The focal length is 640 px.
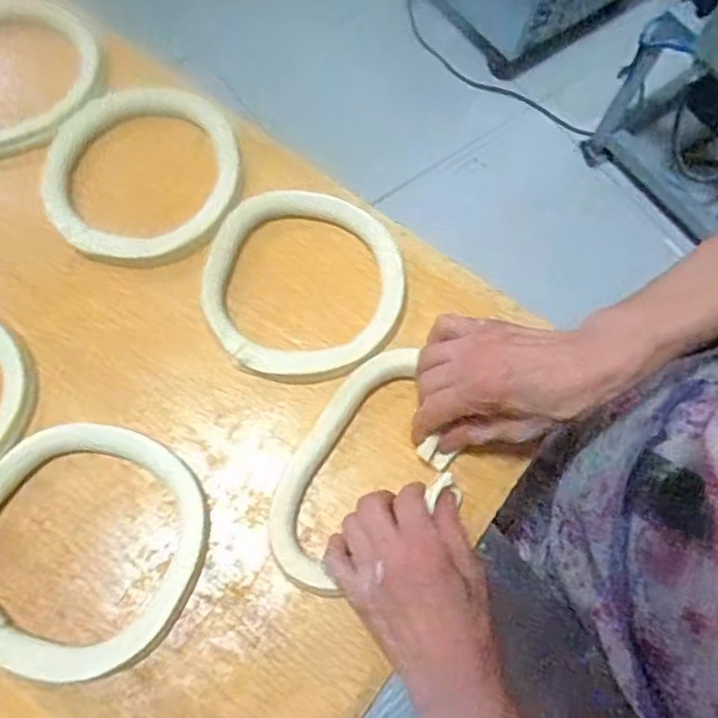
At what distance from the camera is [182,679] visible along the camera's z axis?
406 millimetres

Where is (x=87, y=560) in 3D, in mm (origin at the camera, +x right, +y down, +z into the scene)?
(-186, 139, 436)

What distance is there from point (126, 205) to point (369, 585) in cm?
36.9

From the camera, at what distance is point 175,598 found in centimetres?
42.5

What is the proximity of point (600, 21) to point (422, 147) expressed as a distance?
1.705 feet

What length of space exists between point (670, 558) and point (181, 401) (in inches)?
13.28

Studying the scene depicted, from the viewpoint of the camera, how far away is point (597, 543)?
437 mm

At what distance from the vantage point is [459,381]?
0.402 meters

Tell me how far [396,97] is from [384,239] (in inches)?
52.85

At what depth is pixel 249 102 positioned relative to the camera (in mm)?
1723

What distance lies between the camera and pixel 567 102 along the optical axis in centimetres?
159.2

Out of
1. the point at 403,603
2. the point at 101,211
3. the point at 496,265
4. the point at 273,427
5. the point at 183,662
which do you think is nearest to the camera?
the point at 403,603

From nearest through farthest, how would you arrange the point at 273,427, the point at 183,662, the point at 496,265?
the point at 183,662 < the point at 273,427 < the point at 496,265

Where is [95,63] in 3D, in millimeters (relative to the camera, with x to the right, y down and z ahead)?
(-236, -265, 569)

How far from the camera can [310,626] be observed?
42.1 cm

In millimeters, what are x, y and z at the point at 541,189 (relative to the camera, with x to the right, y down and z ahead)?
(475, -442, 1653)

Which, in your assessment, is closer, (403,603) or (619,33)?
(403,603)

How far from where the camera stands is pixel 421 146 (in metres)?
1.688

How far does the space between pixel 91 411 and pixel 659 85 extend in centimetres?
147.0

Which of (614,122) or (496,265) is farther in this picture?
(496,265)

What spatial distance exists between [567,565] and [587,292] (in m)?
1.397

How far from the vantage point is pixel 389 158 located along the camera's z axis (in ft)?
5.601

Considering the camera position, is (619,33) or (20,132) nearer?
(20,132)
